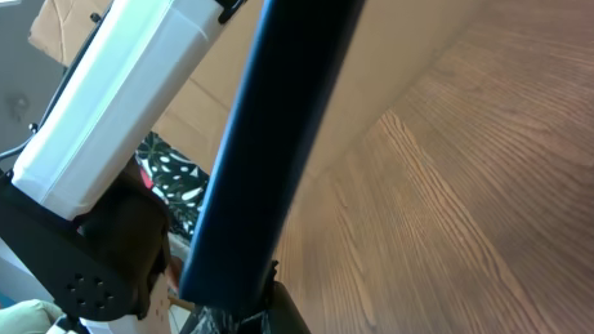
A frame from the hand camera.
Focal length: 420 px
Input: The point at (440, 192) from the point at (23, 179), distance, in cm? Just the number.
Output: 48.3
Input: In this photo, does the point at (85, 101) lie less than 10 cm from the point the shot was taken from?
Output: No
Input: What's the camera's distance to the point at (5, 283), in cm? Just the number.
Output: 444.6
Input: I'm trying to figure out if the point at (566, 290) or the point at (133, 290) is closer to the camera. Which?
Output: point at (133, 290)
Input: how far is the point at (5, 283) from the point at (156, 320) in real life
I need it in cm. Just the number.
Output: 531.2
